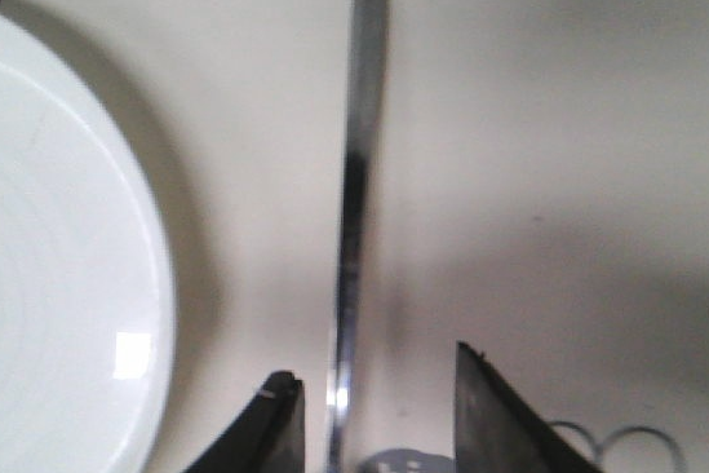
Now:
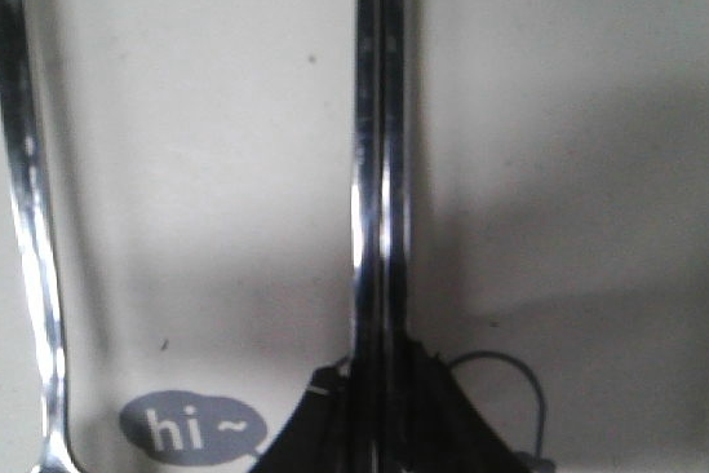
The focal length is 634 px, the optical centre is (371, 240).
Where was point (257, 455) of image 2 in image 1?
out of view
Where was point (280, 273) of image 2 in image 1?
[492, 363]
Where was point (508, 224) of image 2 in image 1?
[656, 337]
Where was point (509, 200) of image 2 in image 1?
[657, 321]
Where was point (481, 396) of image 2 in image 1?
[634, 464]
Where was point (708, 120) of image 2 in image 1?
out of view
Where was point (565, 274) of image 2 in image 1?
[696, 375]
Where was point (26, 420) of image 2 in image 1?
hidden
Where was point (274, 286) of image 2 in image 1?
hidden
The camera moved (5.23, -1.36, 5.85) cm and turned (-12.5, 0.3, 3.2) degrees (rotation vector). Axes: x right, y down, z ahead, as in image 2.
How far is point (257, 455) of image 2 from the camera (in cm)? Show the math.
Match in image 1: out of view, so can't triangulate
Depth ≈ 13.7 cm
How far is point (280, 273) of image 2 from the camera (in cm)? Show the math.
Match in image 1: (492, 363)
Lens distortion: small
Without the rotation = (492, 363) rotated by (12.5, -0.3, -3.2) degrees = (489, 216)
Shift in x = 489 - 280 = 209 px
Pixels from centre = 489 - 371 = 118 px
Depth = (focal length × move right - pixels from centre × move ahead) / shift = (634 × 5.23 - 118 × 5.85) / 209 = (3315.82 - 690.3) / 209 = 2625.52 / 209 = 12.6 cm
